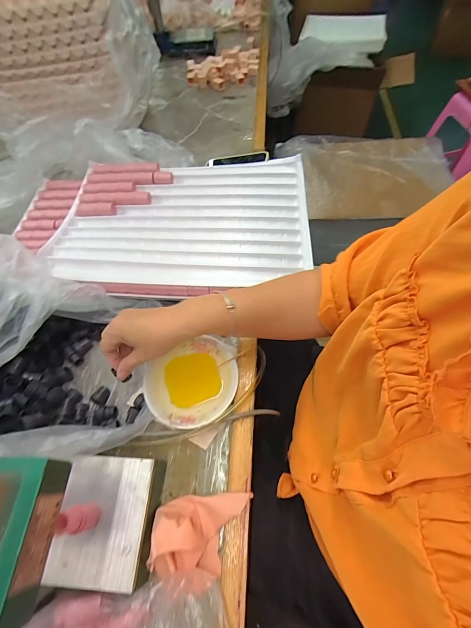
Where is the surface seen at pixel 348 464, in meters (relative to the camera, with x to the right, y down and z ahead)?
(0.108, 0.144, 0.282)

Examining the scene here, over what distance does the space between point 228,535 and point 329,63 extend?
1.905m

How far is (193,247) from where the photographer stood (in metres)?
0.500

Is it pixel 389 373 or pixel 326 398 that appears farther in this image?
pixel 326 398

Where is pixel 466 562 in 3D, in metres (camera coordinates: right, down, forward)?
(0.125, 0.135, 0.160)

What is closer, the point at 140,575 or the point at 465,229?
the point at 465,229

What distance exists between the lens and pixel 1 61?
0.600 m

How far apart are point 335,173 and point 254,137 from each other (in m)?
0.356

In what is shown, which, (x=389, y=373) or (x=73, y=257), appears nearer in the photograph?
(x=389, y=373)

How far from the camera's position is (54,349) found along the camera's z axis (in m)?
0.469

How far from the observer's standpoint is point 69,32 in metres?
0.581

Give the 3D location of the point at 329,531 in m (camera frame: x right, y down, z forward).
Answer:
(0.097, 0.225, 0.304)

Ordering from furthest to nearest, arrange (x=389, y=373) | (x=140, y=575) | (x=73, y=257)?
(x=73, y=257), (x=140, y=575), (x=389, y=373)

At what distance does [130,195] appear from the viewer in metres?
0.562

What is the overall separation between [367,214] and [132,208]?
69.3 cm

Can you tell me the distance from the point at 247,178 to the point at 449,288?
0.482m

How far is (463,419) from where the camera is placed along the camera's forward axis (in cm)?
16.4

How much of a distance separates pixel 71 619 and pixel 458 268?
466mm

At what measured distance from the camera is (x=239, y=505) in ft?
1.103

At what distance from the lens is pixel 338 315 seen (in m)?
0.350

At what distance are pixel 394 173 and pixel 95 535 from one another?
1154 millimetres

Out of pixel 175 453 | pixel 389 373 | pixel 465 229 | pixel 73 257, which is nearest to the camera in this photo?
pixel 465 229

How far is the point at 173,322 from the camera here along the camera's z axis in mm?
345
